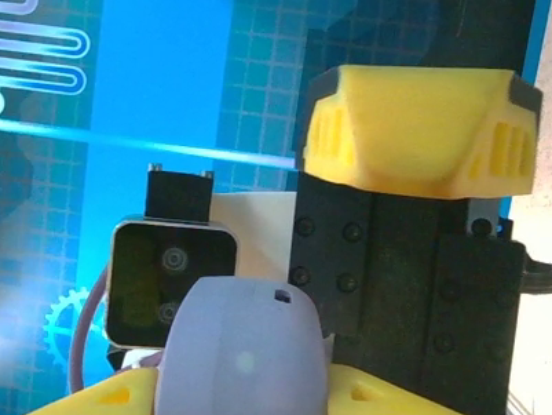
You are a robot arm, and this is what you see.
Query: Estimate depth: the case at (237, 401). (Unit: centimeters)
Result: 7.4 cm
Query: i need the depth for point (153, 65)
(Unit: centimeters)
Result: 77.9 cm
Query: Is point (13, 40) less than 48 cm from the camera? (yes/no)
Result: no
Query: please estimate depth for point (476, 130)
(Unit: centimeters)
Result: 9.6 cm
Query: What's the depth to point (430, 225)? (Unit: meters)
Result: 0.165 m
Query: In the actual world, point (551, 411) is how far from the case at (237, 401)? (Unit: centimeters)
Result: 59.4 cm
